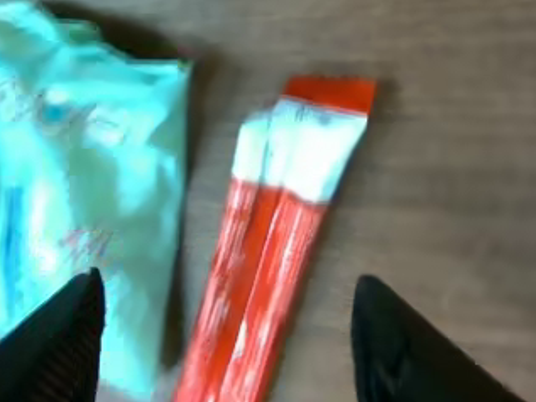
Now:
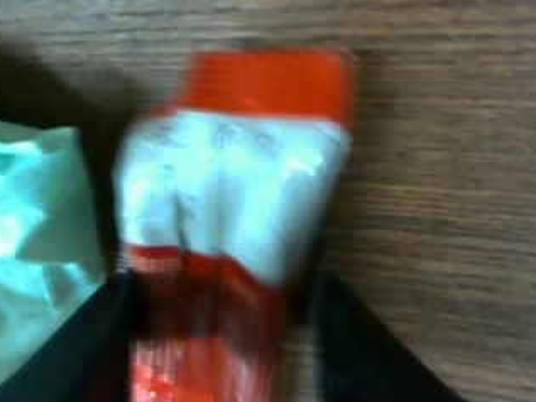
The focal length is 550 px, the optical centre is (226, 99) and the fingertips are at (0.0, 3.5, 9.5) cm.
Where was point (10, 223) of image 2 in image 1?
[147, 118]
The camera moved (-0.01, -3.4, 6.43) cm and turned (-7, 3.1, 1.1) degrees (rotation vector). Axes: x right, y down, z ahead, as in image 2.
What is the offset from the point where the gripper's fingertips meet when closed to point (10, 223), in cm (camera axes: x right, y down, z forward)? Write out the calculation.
In image 1: (147, 118)
Lens distortion: small
With the camera's turn undone = (147, 118) rotated by (7, -3.1, -1.1) degrees = (116, 52)
Disparity in y = 52 - 223 = -171 px
Pixels from centre = 52 - 99 = -47 px
Depth = (focal length * move down - pixels from centre * move ahead) / disparity = (550 * (-3.4) - (-47) * 6.43) / (-171) = (-1870 - (-302.21)) / (-171) = -1567.79 / (-171) = 9.2 cm
Right of the camera = (x - centre x) * depth / focal length = (10 - 226) * 9.2 / 550 = -3.6 cm
Down from the camera = (y - centre y) * depth / focal length = (223 - 99) * 9.2 / 550 = 2.1 cm
Offset = (right, down, depth) - fingertips = (-3.6, 2.1, 9.2) - (0.0, 3.5, 9.5) = (-3.6, -1.4, -0.3) cm
Between the fingers? maybe
